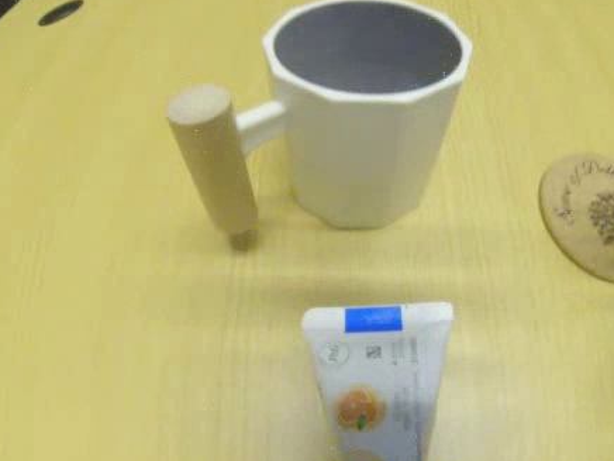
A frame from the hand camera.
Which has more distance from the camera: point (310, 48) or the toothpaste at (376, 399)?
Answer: Farther: point (310, 48)
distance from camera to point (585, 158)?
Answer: Approximately 252 millimetres.
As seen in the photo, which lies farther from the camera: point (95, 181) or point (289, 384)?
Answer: Point (95, 181) is deeper.
